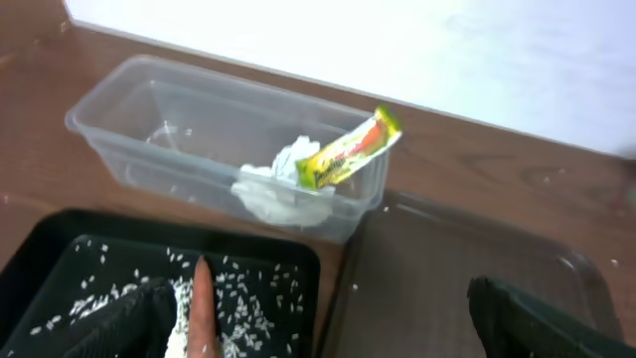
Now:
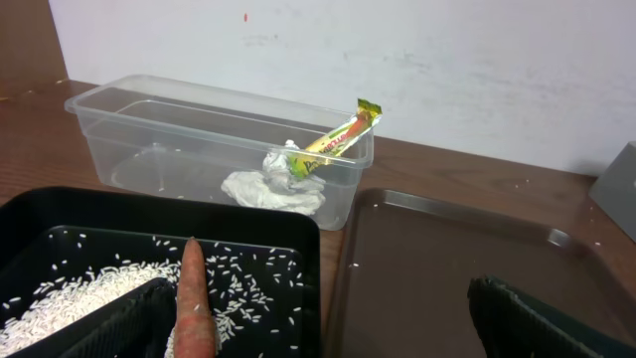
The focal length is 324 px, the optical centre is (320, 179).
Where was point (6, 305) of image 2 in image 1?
[51, 325]
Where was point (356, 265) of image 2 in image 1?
[355, 287]
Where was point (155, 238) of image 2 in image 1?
[169, 251]
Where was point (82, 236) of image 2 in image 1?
[105, 248]
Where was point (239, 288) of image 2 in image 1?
[245, 312]
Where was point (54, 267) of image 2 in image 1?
[83, 284]
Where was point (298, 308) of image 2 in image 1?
[296, 335]
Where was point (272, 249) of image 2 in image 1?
[277, 265]
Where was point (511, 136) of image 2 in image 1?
[557, 116]
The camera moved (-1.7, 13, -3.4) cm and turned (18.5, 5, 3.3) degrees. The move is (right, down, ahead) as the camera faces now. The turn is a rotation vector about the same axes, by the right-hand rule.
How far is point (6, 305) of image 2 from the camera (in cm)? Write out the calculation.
Same point in image 1: (51, 325)
Lens distortion: small
Without the rotation = (51, 325) rotated by (-18.5, -5, -3.3) degrees = (-69, 528)
Shift in y = 528 - 305 = 223 px
Pixels from centre = 528 - 179 = 349 px
Depth = (focal length · move down - pixels from centre · move ahead) / shift = (324 · 13 - 349 · (-3.4)) / 223 = (4212 - (-1186.6)) / 223 = 5398.6 / 223 = 24.2 cm
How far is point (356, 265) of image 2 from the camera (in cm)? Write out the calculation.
Same point in image 1: (355, 287)
Lens distortion: small
Without the rotation = (355, 287) rotated by (-18.5, -5, -3.3) degrees = (341, 419)
Shift in y = 419 - 265 = 154 px
Pixels from centre = 419 - 179 = 240 px
Depth = (focal length · move down - pixels from centre · move ahead) / shift = (324 · 13 - 240 · (-3.4)) / 154 = (4212 - (-816)) / 154 = 5028 / 154 = 32.6 cm
